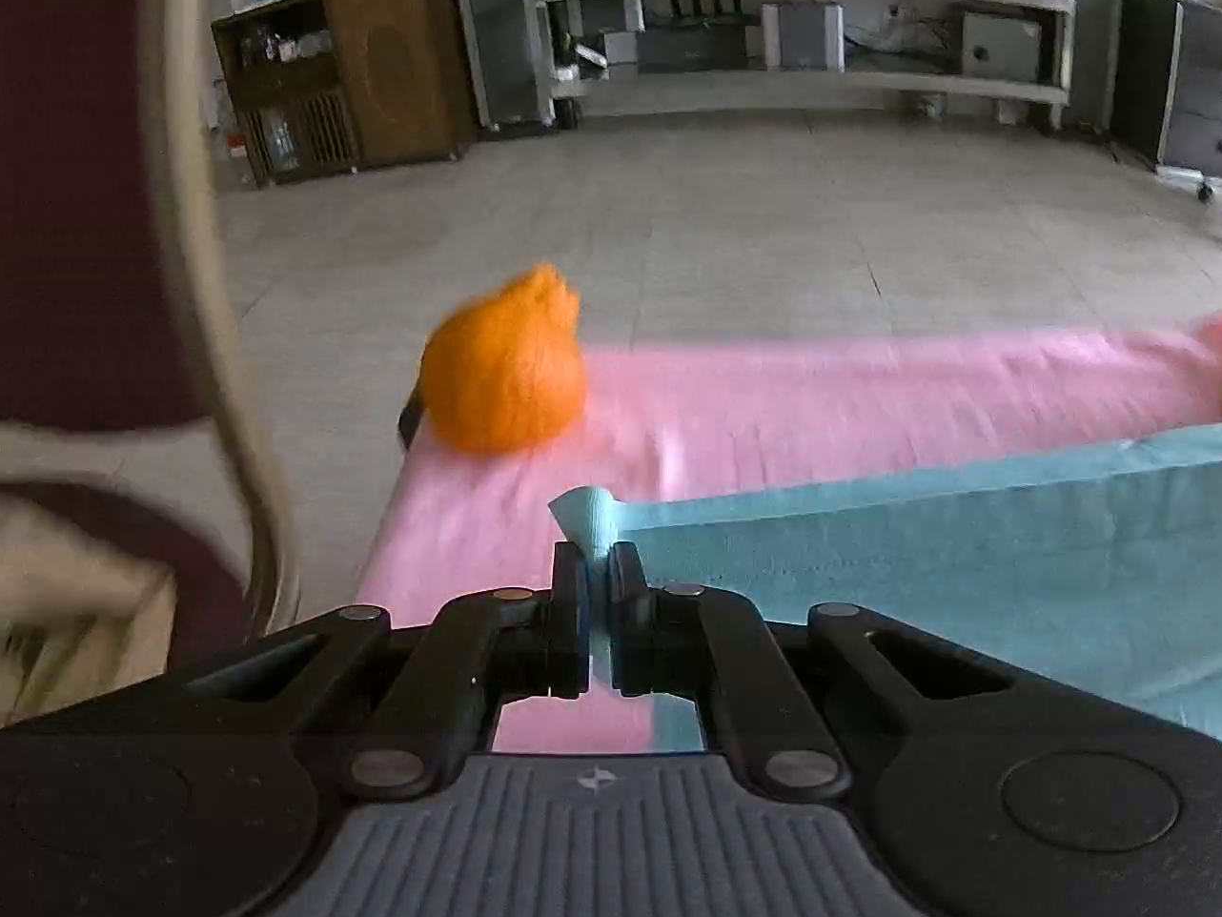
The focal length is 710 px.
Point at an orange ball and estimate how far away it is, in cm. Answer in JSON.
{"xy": [499, 376], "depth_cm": 37.0}
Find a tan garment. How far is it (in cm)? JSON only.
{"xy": [71, 618], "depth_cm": 24.4}
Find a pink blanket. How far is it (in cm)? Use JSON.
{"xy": [675, 424], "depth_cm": 41.9}
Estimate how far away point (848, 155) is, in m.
1.792
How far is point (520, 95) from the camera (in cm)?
203.9
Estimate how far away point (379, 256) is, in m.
1.595
